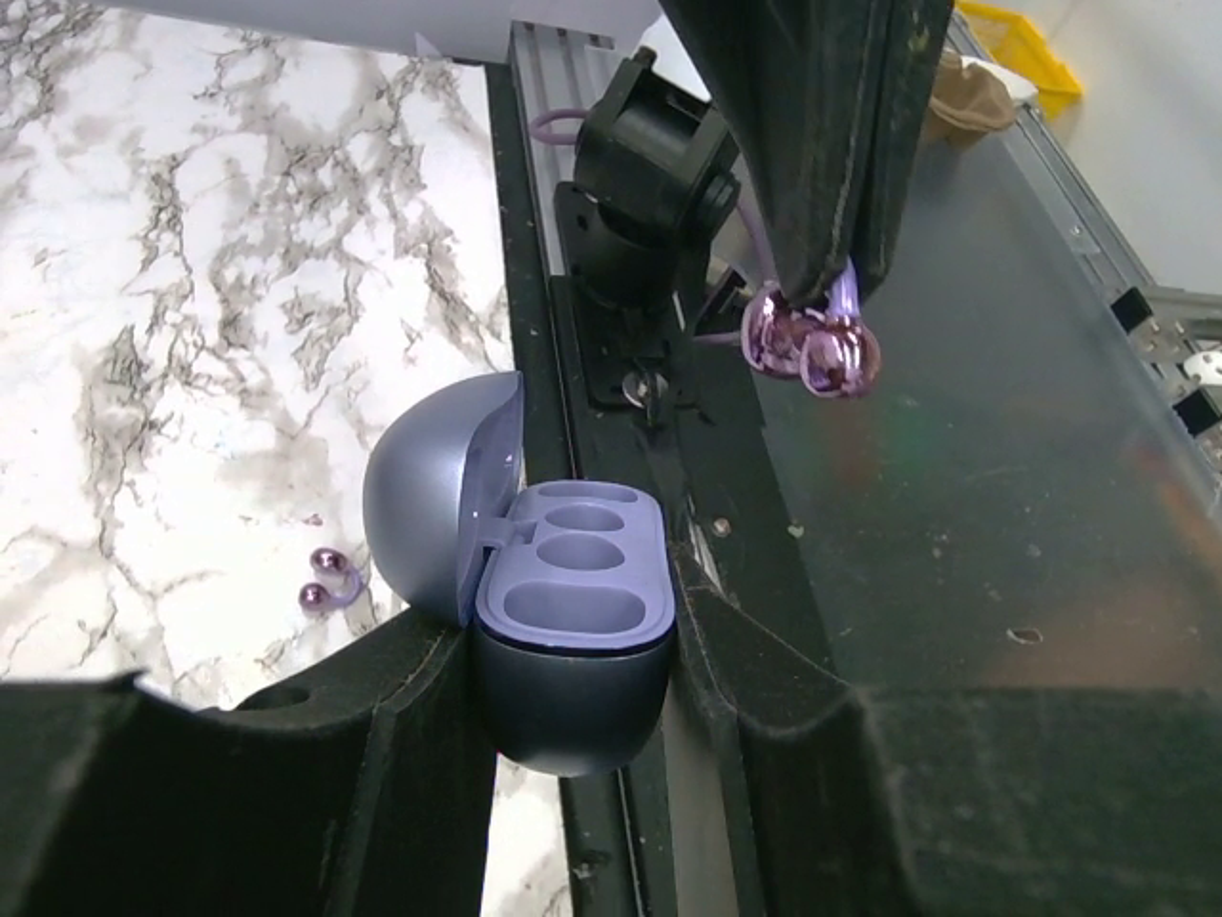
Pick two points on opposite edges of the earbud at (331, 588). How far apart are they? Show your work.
True size: about 2.7 cm
Endpoints: (324, 610), (342, 554)
Size in pixels = sqrt((342 - 324)^2 + (610 - 554)^2) = 59 px
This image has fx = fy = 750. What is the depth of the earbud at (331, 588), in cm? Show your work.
Distance from the camera = focal length * true size / size in pixels = 750 * 2.7 / 59 = 34.3 cm
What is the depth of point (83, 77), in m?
0.48
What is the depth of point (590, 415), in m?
0.45
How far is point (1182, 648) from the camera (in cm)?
47.0
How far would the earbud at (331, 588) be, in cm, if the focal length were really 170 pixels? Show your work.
Distance from the camera = focal length * true size / size in pixels = 170 * 2.7 / 59 = 7.8 cm
